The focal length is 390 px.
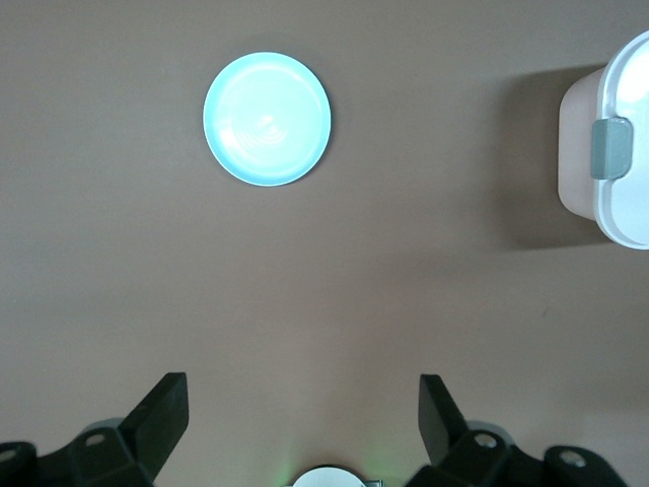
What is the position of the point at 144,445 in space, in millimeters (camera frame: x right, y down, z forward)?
(-55, 59, 117)

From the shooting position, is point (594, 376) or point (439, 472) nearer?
point (439, 472)

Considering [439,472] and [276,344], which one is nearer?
[439,472]

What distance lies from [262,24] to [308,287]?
394 mm

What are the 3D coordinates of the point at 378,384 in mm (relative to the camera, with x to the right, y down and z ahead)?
(87, 231, 666)

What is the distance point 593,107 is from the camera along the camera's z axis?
17.66 inches

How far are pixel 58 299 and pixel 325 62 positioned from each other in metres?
0.578

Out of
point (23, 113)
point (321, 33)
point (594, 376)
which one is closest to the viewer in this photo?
point (321, 33)

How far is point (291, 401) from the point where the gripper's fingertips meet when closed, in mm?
555

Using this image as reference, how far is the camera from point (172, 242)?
2.054 feet

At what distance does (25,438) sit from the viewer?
28.12 inches

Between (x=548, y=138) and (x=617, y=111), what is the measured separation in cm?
15.4

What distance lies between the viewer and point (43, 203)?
61.9 cm

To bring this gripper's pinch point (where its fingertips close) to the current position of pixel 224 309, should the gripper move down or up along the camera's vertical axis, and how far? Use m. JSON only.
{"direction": "down", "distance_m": 0.040}

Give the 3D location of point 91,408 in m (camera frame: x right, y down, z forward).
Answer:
(-0.422, 0.287, 0.697)

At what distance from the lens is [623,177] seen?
1.416ft

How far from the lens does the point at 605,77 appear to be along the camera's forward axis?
41.9 centimetres

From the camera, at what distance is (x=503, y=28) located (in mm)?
543

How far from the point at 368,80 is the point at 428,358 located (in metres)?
0.448

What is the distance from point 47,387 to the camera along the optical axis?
0.691 m

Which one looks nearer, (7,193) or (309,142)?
(309,142)

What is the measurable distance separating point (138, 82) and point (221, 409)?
54.7 cm

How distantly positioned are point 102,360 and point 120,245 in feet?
0.697

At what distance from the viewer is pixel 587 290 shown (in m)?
0.619

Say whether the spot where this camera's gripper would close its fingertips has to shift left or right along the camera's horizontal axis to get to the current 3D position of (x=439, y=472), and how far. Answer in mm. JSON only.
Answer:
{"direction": "right", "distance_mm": 35}

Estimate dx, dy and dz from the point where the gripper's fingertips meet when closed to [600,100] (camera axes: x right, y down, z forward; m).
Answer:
(0.309, -0.223, 0.262)

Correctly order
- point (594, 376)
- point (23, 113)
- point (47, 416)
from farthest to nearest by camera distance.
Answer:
point (47, 416)
point (594, 376)
point (23, 113)
